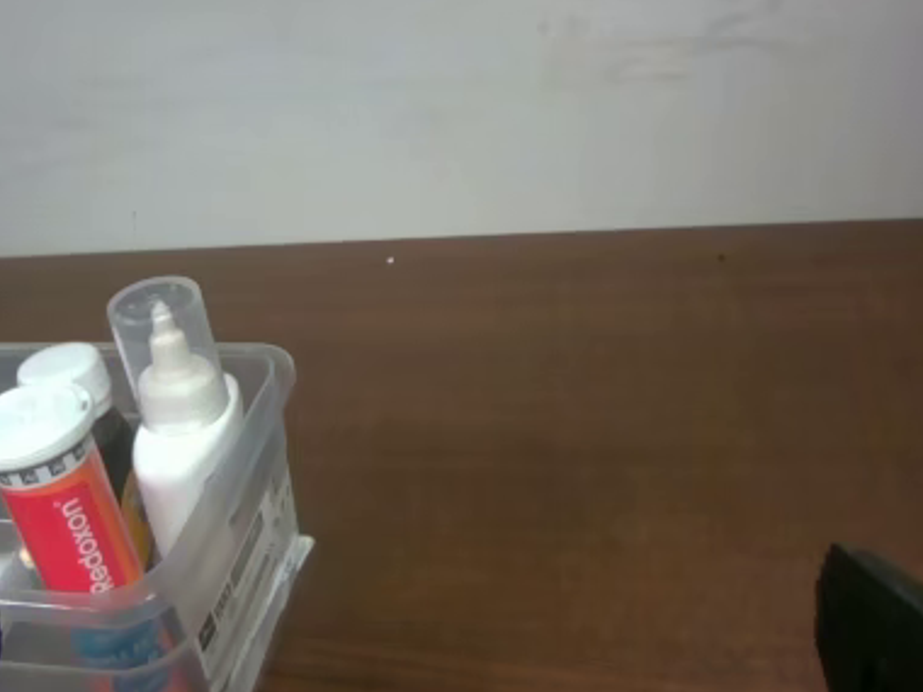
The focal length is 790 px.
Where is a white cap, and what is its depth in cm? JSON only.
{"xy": [66, 362], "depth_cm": 28.2}
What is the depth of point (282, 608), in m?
0.312
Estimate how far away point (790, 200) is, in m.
0.593
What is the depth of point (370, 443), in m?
0.402
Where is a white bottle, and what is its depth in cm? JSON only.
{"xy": [190, 394], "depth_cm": 26.1}
